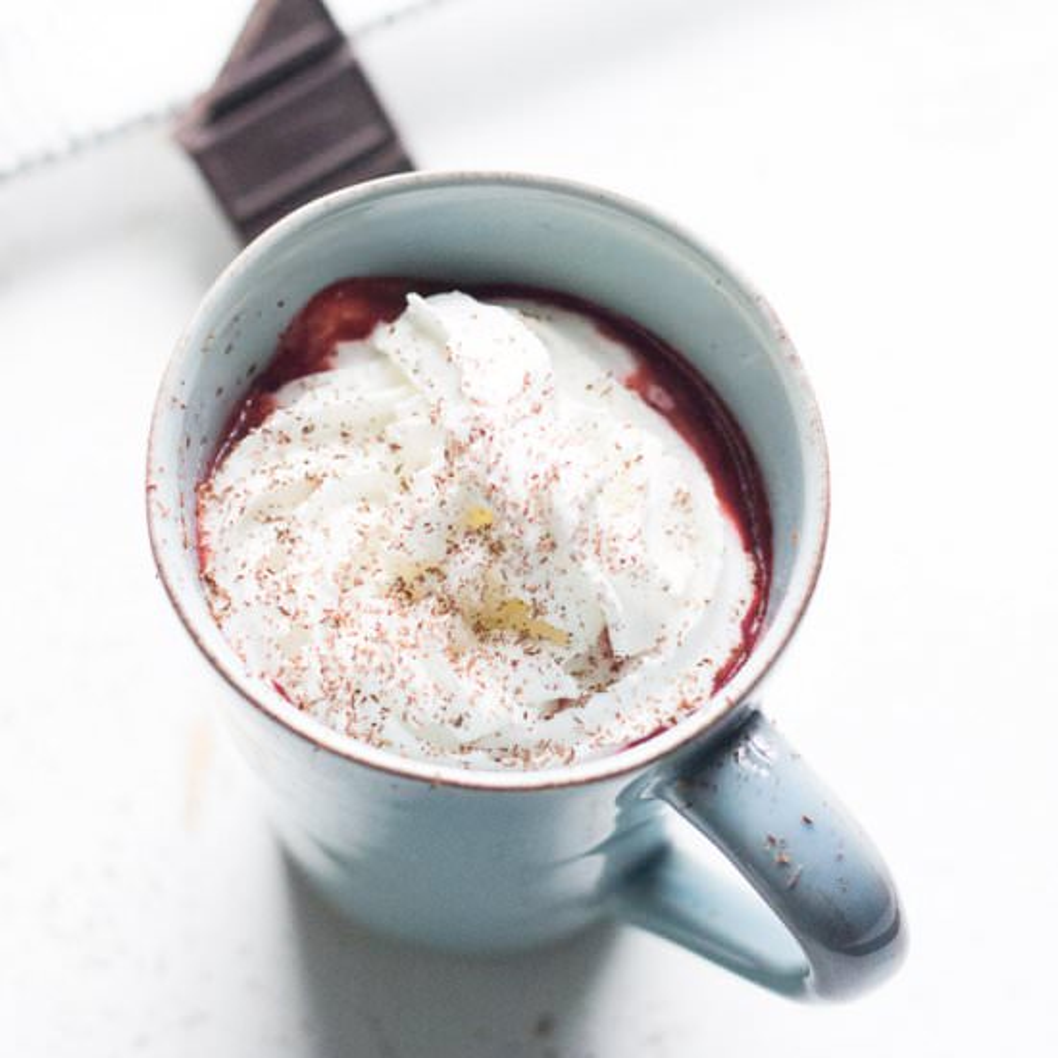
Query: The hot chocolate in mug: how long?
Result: approx. 121 mm
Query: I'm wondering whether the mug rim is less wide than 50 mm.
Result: no
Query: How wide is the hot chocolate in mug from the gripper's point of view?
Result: approx. 84 mm
